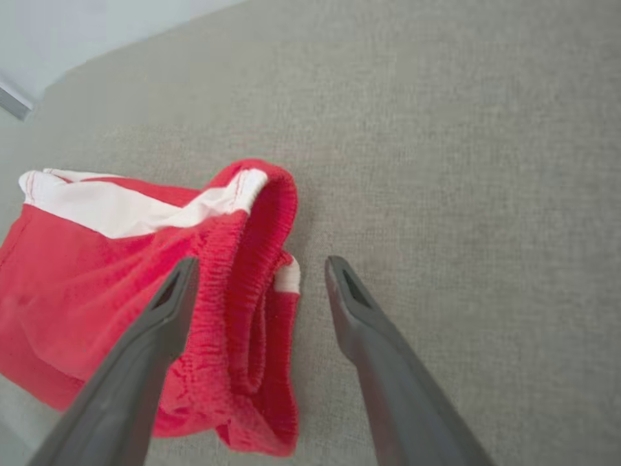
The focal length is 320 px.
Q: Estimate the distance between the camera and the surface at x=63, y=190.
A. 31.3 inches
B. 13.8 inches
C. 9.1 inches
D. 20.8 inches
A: C
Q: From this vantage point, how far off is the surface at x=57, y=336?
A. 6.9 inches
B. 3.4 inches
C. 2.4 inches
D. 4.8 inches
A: A
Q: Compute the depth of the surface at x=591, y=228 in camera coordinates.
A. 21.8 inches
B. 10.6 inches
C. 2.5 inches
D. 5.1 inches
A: D
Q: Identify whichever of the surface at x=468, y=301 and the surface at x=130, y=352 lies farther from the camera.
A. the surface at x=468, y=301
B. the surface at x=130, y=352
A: A
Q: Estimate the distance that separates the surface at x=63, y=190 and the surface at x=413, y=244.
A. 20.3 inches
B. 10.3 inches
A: B
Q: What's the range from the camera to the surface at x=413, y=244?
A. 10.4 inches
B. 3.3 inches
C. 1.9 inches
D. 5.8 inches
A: D
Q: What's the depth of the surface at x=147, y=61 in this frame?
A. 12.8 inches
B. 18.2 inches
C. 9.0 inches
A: A
